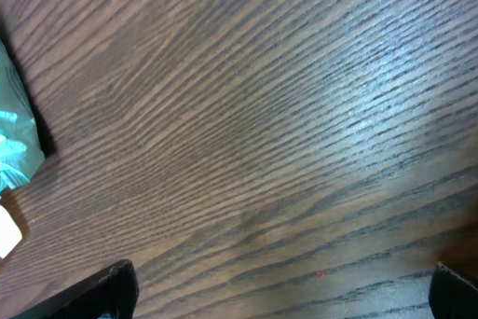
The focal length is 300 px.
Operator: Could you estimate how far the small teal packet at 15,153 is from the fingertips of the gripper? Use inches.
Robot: 7.3 in.
